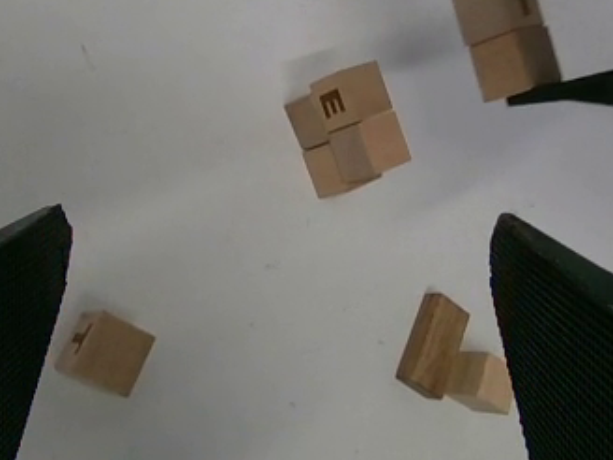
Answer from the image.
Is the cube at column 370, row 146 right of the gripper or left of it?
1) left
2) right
2) right
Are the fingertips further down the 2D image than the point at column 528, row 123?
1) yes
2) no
1) yes
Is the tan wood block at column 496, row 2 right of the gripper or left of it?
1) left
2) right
2) right
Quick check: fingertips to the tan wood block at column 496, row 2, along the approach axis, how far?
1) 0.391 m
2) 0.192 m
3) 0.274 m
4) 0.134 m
2) 0.192 m
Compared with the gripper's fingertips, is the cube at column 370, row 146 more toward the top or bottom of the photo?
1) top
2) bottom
1) top
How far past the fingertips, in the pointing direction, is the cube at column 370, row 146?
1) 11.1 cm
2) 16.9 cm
2) 16.9 cm
